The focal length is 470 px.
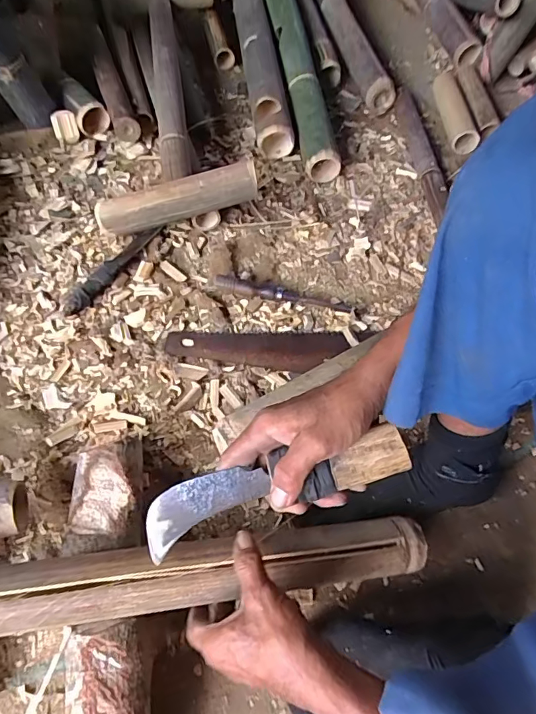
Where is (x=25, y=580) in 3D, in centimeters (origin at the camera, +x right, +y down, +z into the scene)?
(-21.1, 19.4, 41.2)

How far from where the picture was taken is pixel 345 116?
1058mm

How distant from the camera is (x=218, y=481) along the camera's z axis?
41.1 centimetres

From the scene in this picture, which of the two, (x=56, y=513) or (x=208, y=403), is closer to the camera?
(x=56, y=513)

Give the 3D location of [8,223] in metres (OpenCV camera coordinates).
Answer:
(-0.441, -0.227, 0.805)

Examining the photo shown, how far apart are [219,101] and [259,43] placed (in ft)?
0.46

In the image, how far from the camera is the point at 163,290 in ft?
2.42

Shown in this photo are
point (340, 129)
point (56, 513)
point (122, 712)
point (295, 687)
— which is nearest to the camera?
point (295, 687)

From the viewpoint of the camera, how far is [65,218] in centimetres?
81.7

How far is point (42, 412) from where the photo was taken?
0.62 m

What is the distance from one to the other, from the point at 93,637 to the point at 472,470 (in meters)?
0.40

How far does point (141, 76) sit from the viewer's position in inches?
40.37

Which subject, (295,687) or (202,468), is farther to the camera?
(202,468)

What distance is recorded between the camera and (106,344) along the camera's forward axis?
0.68 metres

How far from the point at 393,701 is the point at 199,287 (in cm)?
59.7

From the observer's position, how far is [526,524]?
58.2cm

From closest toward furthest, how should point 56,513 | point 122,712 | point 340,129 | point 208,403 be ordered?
point 122,712, point 56,513, point 208,403, point 340,129

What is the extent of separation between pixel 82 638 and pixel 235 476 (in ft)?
0.68

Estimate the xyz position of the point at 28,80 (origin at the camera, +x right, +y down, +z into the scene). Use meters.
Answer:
(-0.431, -0.496, 0.851)

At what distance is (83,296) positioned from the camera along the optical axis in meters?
0.70

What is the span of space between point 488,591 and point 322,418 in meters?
0.34

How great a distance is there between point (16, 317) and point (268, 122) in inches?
23.00

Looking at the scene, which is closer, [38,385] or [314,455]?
[314,455]
